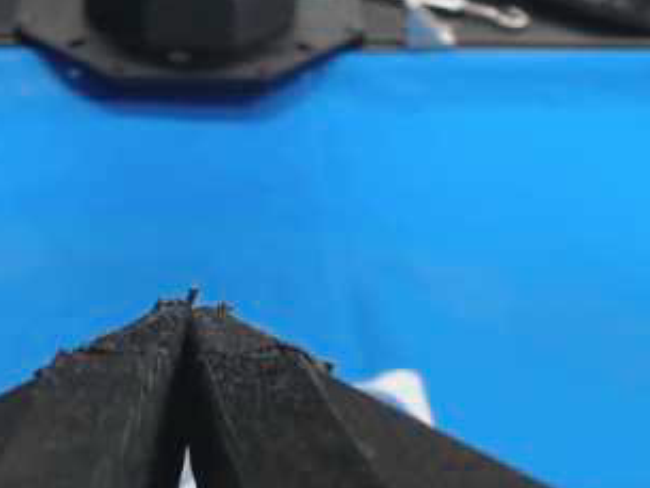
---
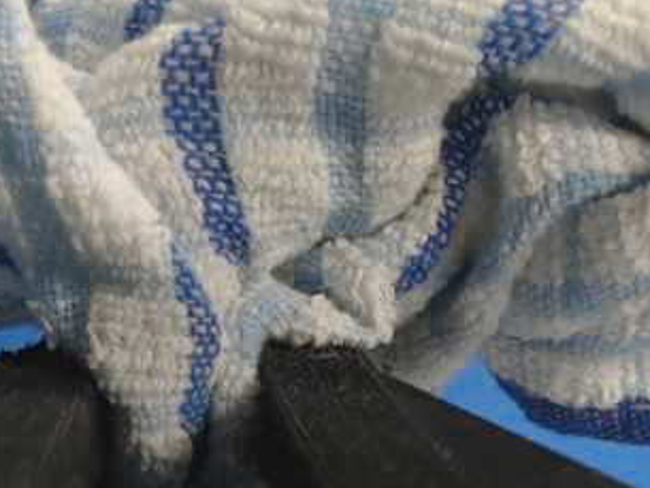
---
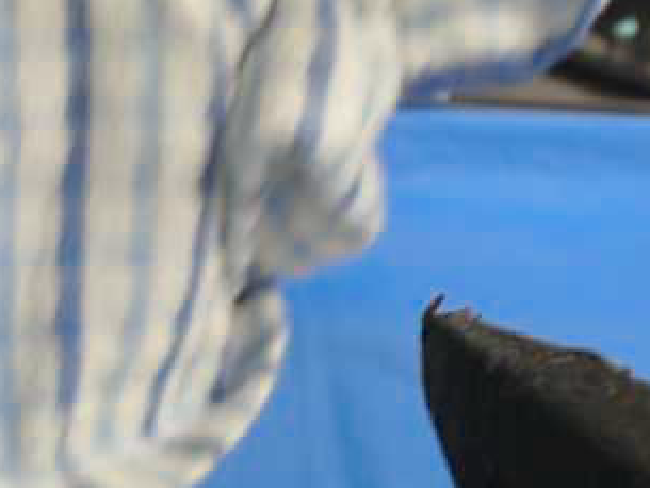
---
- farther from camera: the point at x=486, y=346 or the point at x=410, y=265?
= point at x=410, y=265
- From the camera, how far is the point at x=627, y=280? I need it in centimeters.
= 66.6
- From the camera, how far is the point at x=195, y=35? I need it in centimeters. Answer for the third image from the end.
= 73.7
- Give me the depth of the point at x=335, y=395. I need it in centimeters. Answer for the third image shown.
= 57.7
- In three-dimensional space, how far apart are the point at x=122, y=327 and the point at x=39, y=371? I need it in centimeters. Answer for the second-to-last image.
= 1.3
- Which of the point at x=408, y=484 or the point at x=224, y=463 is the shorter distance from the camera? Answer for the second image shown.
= point at x=408, y=484
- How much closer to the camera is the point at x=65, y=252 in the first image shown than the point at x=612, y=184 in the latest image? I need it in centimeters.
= 11.2
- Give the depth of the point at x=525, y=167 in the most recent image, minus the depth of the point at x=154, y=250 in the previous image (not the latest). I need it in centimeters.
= 61.6
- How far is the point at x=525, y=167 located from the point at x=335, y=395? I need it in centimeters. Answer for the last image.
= 20.9
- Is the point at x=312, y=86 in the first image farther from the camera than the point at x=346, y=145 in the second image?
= yes
